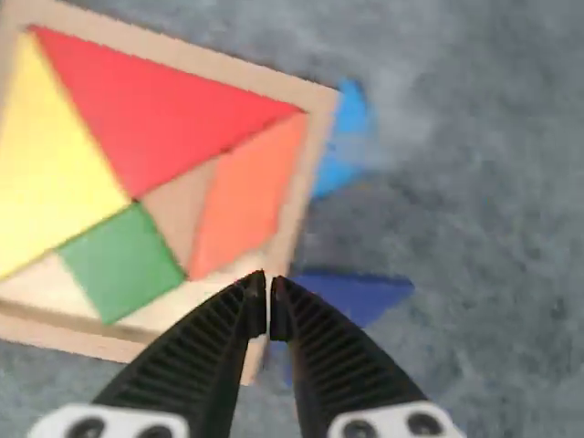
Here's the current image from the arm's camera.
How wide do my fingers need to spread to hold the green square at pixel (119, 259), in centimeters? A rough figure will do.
4 centimeters

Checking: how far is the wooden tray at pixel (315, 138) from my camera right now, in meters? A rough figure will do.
0.16 meters

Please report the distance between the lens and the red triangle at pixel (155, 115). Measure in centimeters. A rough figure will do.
15 centimeters

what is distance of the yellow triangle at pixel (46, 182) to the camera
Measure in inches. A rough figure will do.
6 inches

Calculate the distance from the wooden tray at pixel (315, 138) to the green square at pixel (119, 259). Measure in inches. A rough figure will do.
3 inches

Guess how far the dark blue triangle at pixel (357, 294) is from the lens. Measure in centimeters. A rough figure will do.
17 centimeters

